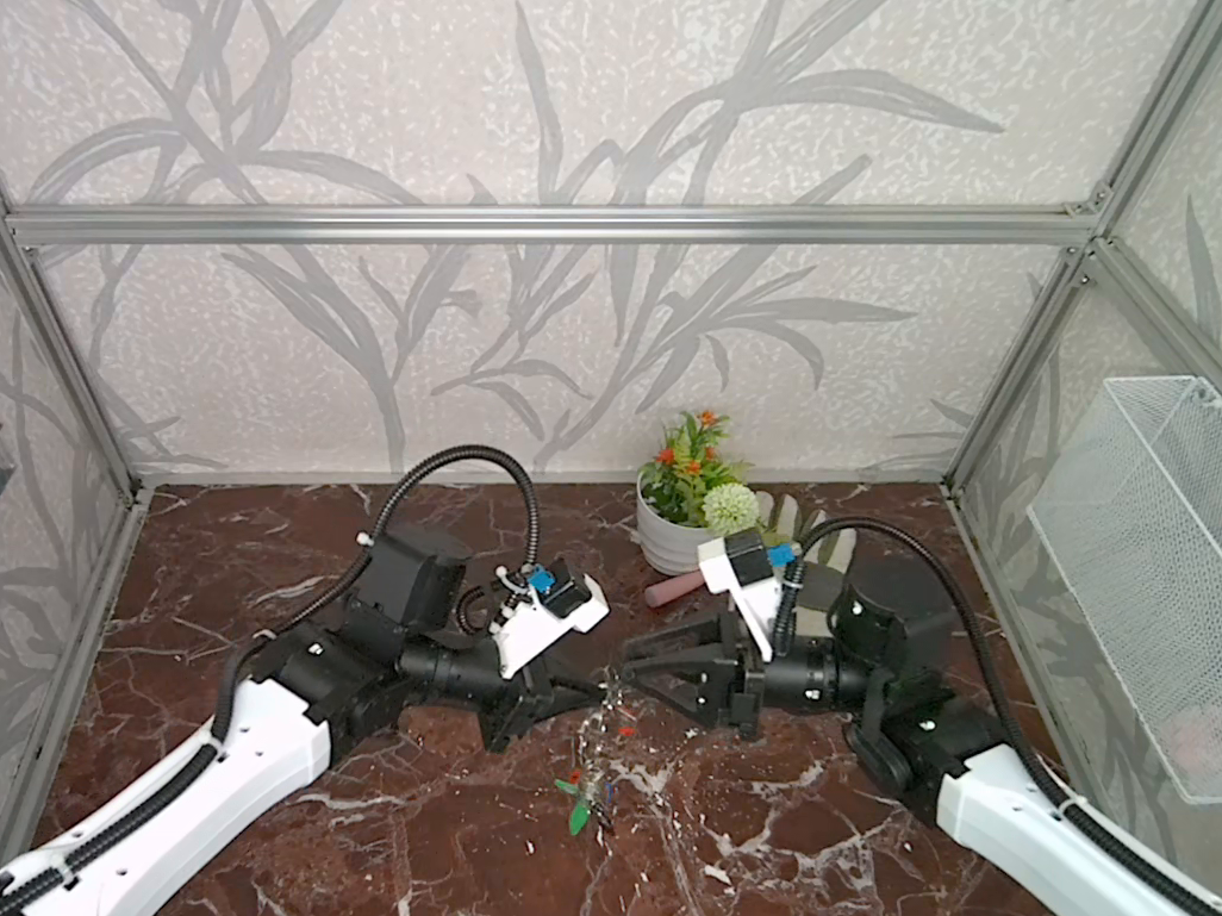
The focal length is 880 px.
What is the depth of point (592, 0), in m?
0.83
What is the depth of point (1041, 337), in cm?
107.5
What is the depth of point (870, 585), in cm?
59.9
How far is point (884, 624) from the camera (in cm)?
58.9
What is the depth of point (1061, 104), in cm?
89.9
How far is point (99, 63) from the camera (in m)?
0.86
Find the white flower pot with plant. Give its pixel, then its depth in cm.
(689, 494), 103.0 cm
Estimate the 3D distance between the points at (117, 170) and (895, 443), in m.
1.05
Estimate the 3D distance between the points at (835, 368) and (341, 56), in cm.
70.8
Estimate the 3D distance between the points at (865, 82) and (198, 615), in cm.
95.4
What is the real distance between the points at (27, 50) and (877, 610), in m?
0.92
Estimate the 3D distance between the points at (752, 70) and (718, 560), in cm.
55.6
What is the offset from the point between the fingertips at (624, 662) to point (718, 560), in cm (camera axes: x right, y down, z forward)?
5.8, -8.1, -6.7
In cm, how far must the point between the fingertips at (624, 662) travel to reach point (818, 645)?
14.7
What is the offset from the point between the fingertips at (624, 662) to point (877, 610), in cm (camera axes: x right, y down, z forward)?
15.5, -4.7, -10.3
